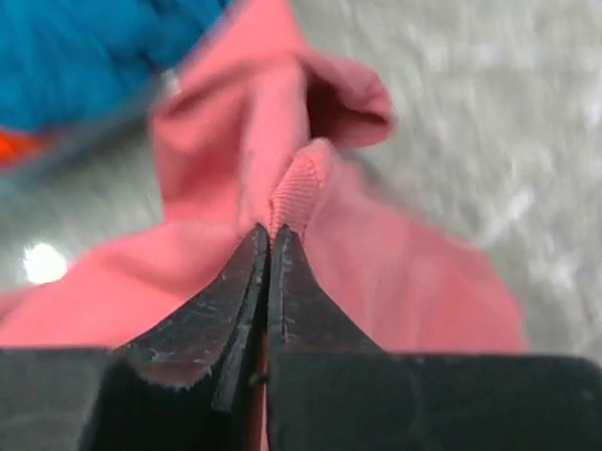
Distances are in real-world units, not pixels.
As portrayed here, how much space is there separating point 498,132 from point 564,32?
117 millimetres

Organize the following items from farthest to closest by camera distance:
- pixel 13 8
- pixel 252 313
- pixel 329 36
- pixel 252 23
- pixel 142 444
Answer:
pixel 329 36 → pixel 13 8 → pixel 252 23 → pixel 252 313 → pixel 142 444

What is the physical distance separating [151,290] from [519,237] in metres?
0.381

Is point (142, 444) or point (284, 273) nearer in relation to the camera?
point (142, 444)

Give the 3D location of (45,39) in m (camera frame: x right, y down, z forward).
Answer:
(-0.187, -0.136, 0.427)

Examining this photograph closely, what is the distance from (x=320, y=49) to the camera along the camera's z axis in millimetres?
529

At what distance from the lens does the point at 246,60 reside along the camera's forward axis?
9.35 inches

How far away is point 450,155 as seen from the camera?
1.676 ft

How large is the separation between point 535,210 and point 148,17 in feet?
1.133

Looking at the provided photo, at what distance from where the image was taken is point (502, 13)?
1.754 ft

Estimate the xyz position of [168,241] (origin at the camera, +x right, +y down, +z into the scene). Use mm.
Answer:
(-40, 5, 182)

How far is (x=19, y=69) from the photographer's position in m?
0.431

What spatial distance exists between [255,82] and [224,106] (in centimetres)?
1.6

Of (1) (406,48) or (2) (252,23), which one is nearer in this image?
(2) (252,23)

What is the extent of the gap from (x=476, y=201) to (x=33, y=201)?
372 millimetres

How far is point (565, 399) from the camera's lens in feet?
0.109

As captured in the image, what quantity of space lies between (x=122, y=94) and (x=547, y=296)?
371 mm

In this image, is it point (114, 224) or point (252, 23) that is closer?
point (252, 23)

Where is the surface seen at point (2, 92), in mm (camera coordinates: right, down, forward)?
(-217, -96, 427)

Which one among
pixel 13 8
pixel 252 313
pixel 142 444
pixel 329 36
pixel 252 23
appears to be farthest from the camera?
pixel 329 36

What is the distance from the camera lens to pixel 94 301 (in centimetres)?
19.3

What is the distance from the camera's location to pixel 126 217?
1.650ft

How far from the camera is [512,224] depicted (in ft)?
1.640
